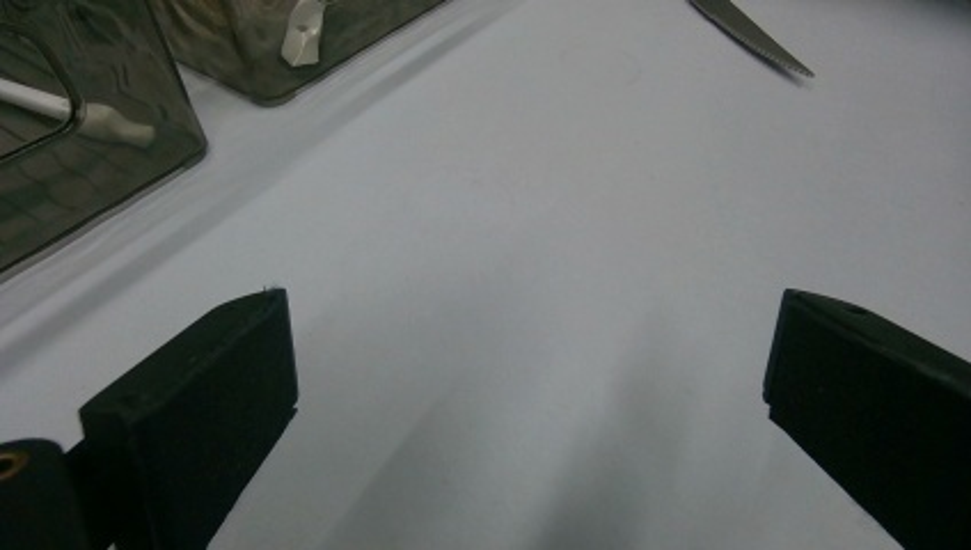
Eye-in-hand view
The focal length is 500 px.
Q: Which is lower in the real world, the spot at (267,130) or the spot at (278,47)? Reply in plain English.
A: The spot at (267,130) is lower.
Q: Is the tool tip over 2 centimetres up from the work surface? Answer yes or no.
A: Yes
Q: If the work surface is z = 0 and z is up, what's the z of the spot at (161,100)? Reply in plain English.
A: It's 2.7 centimetres up.
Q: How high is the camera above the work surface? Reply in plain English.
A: The camera is at 13.0 centimetres.
